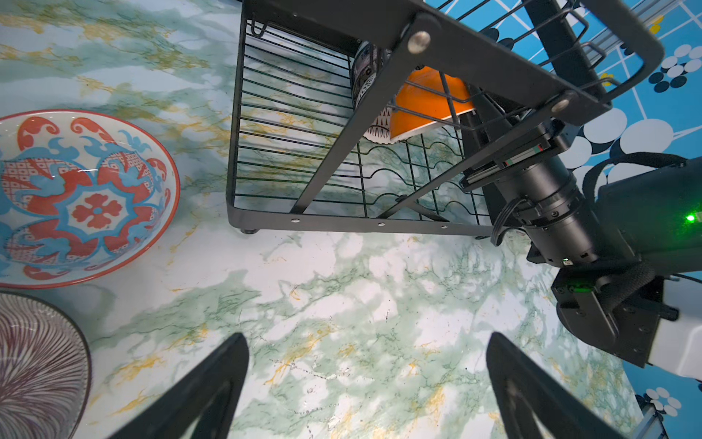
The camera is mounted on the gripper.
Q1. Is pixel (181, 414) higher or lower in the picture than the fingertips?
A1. Pixel (181, 414) is lower in the picture.

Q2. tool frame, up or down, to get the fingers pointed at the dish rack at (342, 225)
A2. It's down in the gripper's frame.

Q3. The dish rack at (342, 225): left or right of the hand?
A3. Left, I think.

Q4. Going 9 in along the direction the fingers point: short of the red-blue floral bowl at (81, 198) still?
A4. no

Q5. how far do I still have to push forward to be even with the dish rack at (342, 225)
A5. It's 16.4 cm.

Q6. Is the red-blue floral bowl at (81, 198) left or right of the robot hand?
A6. Left, I think.

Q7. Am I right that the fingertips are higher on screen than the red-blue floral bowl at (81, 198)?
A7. No.

